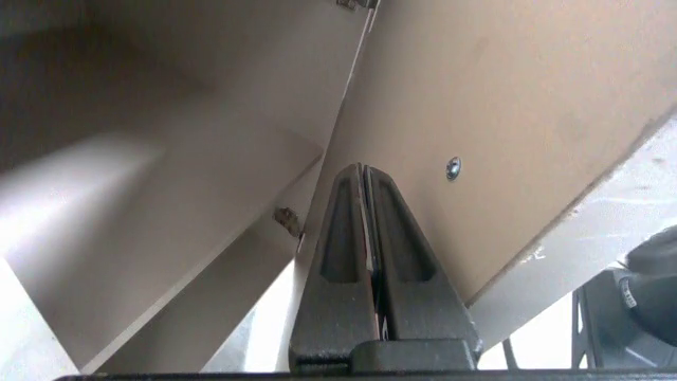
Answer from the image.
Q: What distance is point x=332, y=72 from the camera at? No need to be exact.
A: 18 inches.
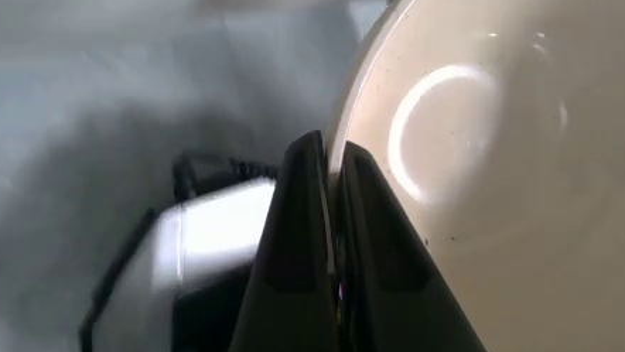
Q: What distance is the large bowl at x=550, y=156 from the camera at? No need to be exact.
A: 7 inches.
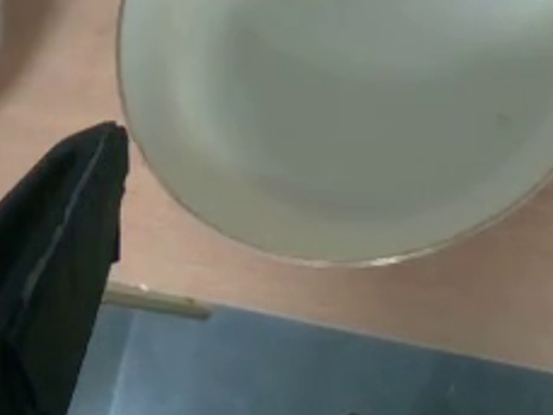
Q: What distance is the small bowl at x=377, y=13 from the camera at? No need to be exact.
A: 9 inches.
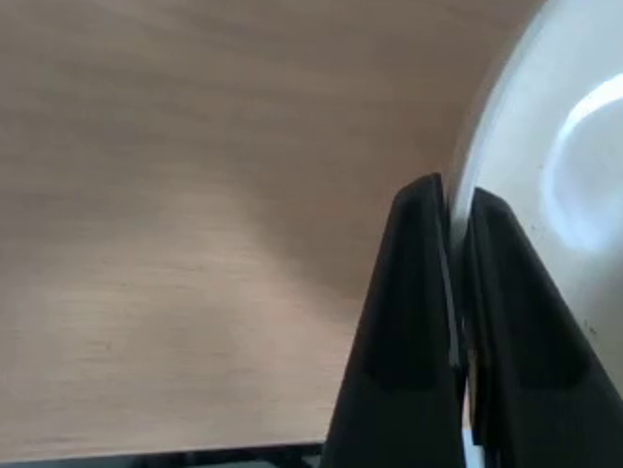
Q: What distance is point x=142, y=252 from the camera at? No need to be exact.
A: 5 inches.
